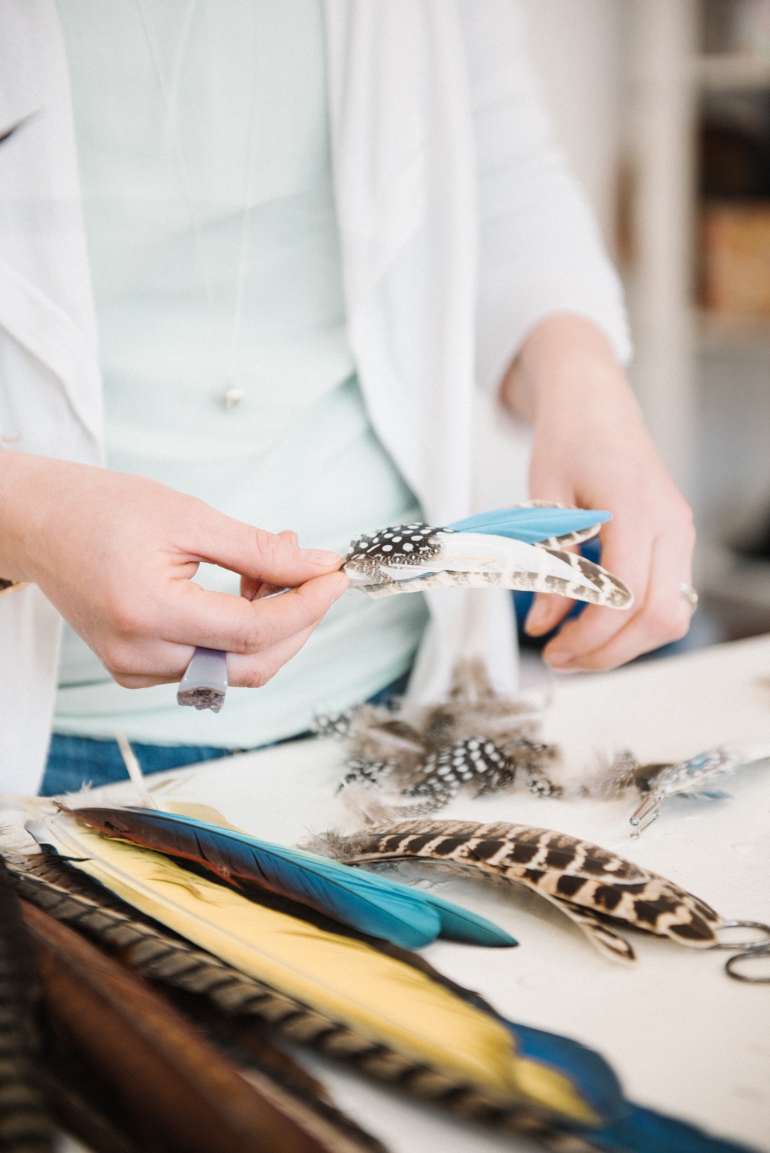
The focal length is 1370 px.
Say the depth of the feather at (338, 981). In millimeters, please.
Its depth is about 450 millimetres.
